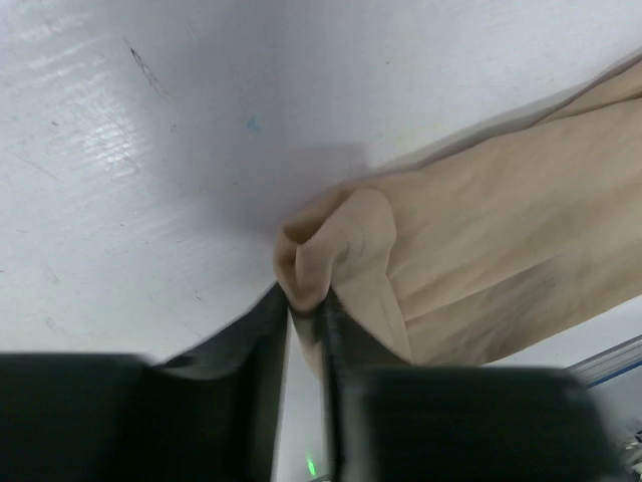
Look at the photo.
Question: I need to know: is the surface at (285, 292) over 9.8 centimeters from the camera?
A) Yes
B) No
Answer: A

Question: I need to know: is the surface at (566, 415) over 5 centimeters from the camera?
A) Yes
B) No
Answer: B

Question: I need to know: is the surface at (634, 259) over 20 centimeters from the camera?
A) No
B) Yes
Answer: B

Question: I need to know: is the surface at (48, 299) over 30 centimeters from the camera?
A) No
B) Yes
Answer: A

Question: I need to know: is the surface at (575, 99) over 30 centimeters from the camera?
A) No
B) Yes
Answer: A

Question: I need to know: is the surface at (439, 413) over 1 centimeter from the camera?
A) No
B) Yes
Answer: B

